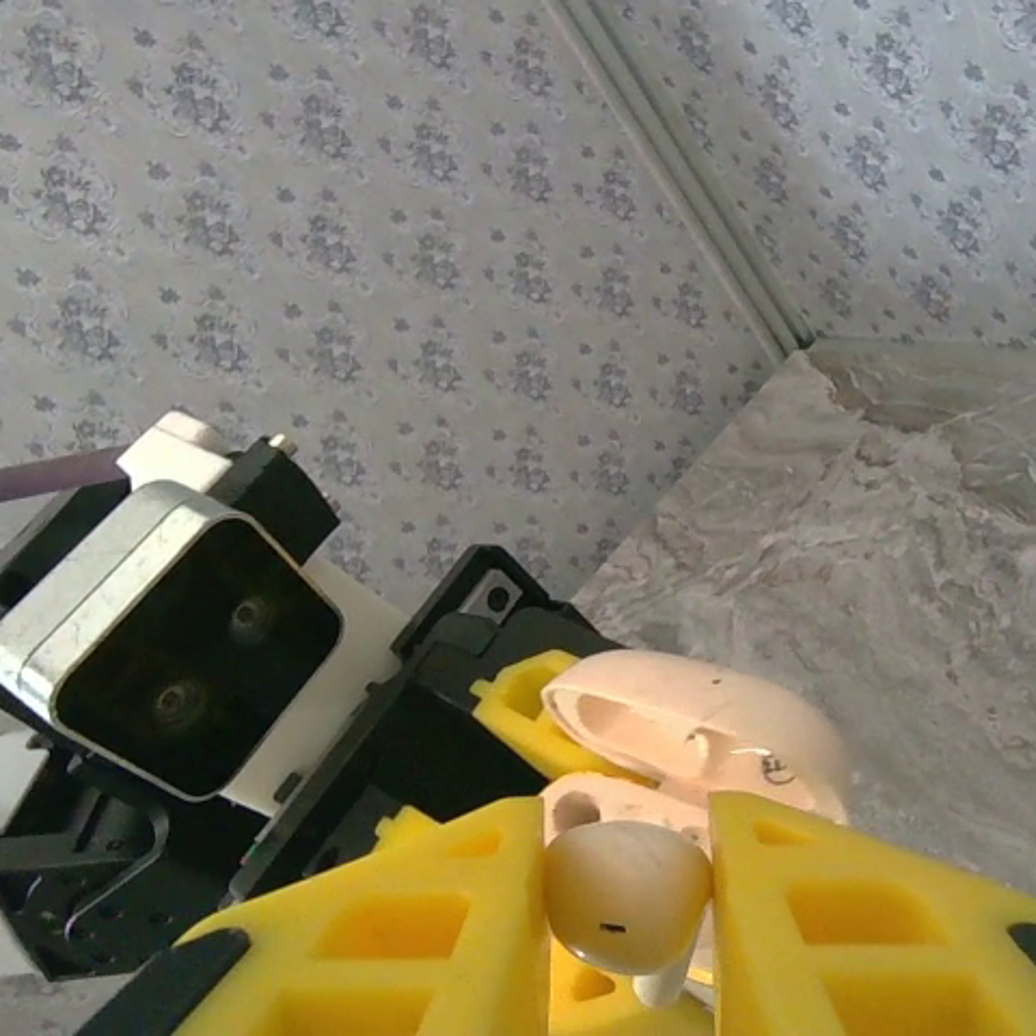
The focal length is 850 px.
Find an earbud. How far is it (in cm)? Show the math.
Position in the image: (629, 883)
Endpoints: (599, 968), (642, 824)
Size in pixels = √((642 - 599)² + (968 - 824)²) = 150 px
True size ≈ 1.5 cm
Depth = focal length · true size / size in pixels = 850 · 1.5 / 150 = 8.5 cm
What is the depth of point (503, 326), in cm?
75.4
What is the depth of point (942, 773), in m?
0.45
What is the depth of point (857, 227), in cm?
70.8
